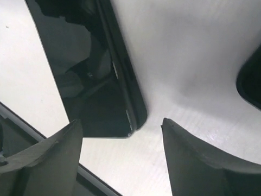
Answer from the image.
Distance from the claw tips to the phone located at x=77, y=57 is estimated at 7.0 centimetres.
